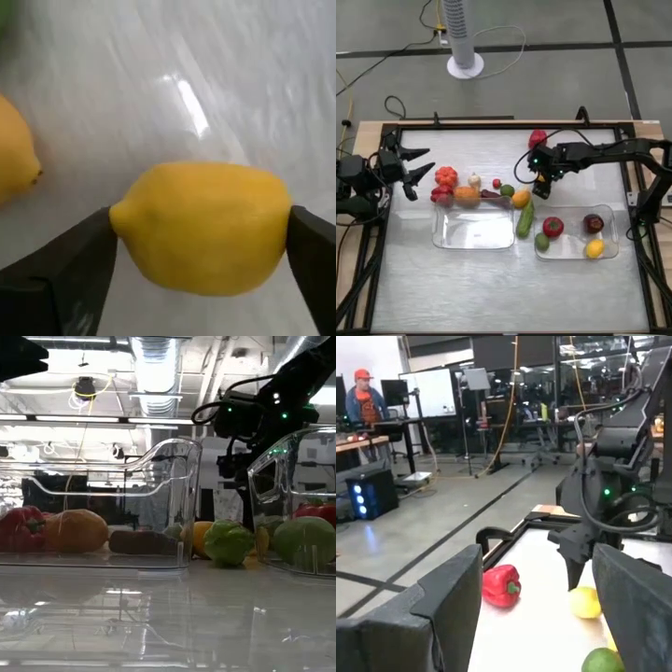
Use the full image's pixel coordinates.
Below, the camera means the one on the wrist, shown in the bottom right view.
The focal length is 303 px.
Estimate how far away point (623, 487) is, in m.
0.411
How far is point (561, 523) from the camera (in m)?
0.838
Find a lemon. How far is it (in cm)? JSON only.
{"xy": [585, 602], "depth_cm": 49.0}
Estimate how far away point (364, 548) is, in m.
2.623
